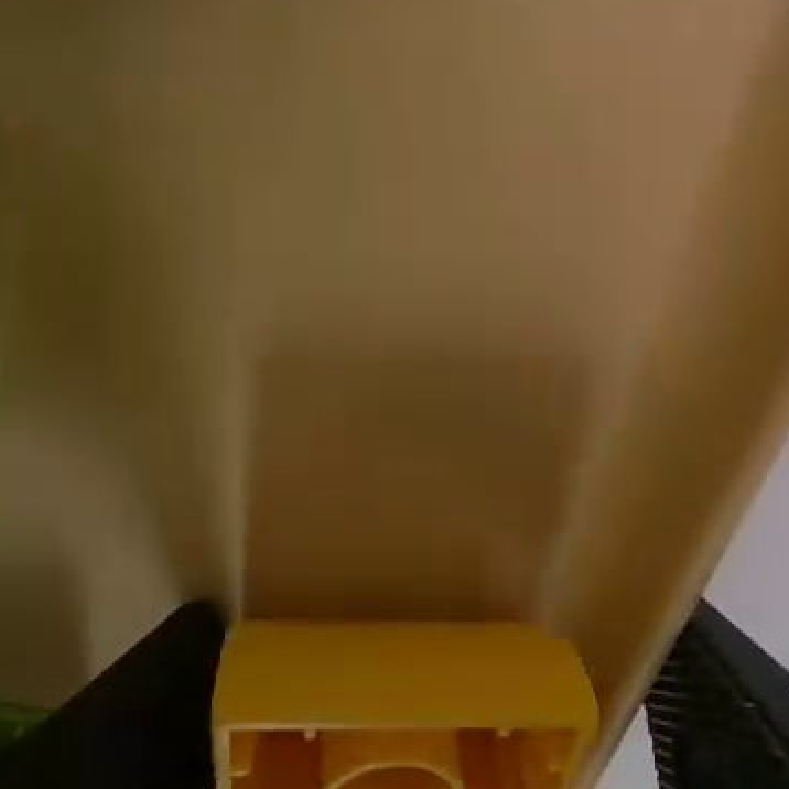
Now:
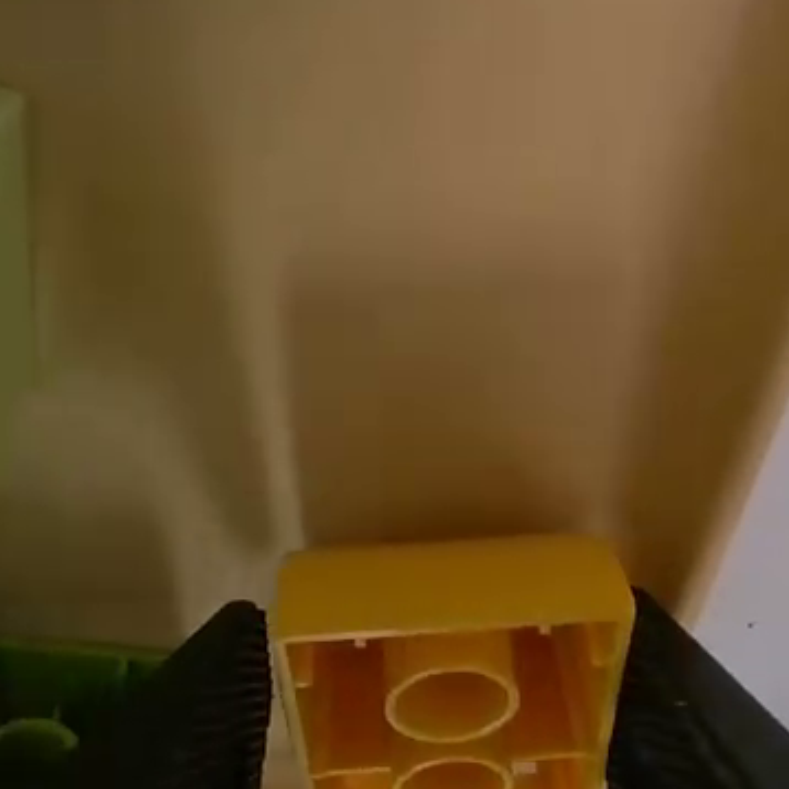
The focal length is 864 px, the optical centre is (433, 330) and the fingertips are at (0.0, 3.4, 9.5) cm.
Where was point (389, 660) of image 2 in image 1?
[331, 751]
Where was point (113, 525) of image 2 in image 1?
[34, 581]
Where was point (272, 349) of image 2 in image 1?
[233, 415]
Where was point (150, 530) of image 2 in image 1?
[76, 588]
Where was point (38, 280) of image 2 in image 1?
out of view
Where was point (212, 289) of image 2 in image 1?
[175, 347]
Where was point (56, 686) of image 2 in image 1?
out of view
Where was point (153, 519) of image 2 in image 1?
[81, 577]
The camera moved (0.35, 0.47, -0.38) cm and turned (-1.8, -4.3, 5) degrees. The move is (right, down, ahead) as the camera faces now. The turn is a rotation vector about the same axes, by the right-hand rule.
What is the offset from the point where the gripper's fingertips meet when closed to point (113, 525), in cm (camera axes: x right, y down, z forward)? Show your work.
Same point in image 1: (34, 581)
Lens distortion: small
With the camera's turn undone = (34, 581) rotated by (1.8, 4.3, -5) degrees = (134, 574)
Shift in y = 574 - 525 = 49 px
Pixels from centre = 574 - 330 = 244 px
Depth = (focal length * move down - pixels from centre * move ahead) / shift = (864 * 0.47 - 244 * (-0.38)) / 49 = (406.08 - (-92.72)) / 49 = 498.8 / 49 = 10.2 cm
Right of the camera = (x - centre x) * depth / focal length = (113 - 433) * 10.2 / 864 = -3.8 cm
Down from the camera = (y - centre y) * depth / focal length = (525 - 330) * 10.2 / 864 = 2.3 cm
Offset = (right, down, depth) - fingertips = (-3.8, 2.3, 10.2) - (0.0, 3.4, 9.5) = (-3.8, -1.1, 0.7) cm
Between the fingers? maybe
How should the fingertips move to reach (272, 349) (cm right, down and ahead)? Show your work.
Same point in image 1: (233, 415)
Lens distortion: small
With the camera's turn undone = (233, 415) rotated by (1.8, 4.3, -5) degrees = (307, 401)
Shift in y = 401 - 349 = 52 px
Pixels from centre = 401 - 330 = 71 px
Depth = (focal length * move down - pixels from centre * move ahead) / shift = (864 * 0.47 - 71 * (-0.38)) / 52 = (406.08 - (-26.98)) / 52 = 433.06 / 52 = 8.3 cm
Right of the camera = (x - centre x) * depth / focal length = (272 - 433) * 8.3 / 864 = -1.5 cm
Down from the camera = (y - centre y) * depth / focal length = (349 - 330) * 8.3 / 864 = 0.2 cm
Offset = (right, down, depth) - fingertips = (-1.5, 0.2, 8.3) - (0.0, 3.4, 9.5) = (-1.5, -3.2, -1.2) cm
Between the fingers? no
